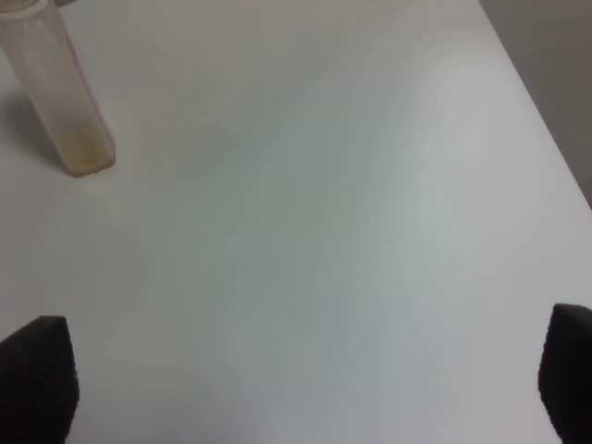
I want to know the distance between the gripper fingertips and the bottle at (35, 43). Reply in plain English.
The straight-line distance between the gripper tips and the bottle at (35, 43) is 0.33 m.
